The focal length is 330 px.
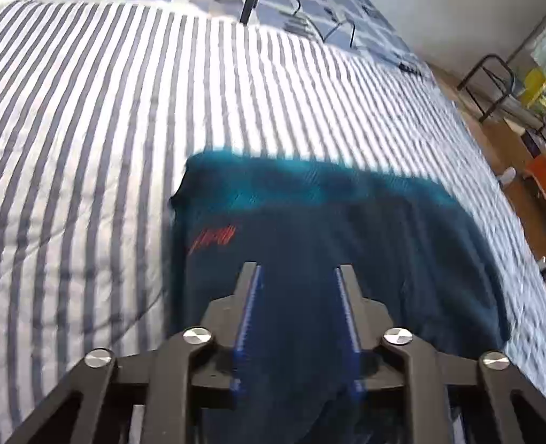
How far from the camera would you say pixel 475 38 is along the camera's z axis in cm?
181.5

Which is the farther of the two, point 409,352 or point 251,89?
point 251,89

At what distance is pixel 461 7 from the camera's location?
5.243 ft

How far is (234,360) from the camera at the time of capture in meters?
0.075

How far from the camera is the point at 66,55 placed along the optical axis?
33.5cm

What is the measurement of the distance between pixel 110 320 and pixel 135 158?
160 millimetres

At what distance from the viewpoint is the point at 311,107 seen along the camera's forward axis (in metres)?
0.467

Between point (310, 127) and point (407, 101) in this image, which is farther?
point (407, 101)

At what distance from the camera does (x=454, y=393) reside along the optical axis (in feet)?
0.204

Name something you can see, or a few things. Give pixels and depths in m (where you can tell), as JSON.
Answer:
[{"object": "striped bedspread", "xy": [27, 173], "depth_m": 0.245}, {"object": "dark teal fleece jacket", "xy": [348, 248]}]

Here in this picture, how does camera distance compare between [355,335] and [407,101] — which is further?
[407,101]

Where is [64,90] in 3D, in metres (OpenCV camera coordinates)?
(-0.248, -0.146, 0.307)

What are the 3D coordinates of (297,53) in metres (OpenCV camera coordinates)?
(0.041, -0.304, 0.541)

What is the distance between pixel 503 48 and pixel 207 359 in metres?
2.904

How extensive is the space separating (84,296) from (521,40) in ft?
9.916

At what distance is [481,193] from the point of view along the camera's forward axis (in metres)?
0.541

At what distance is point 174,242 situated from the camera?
0.277m

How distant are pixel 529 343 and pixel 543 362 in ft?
0.194
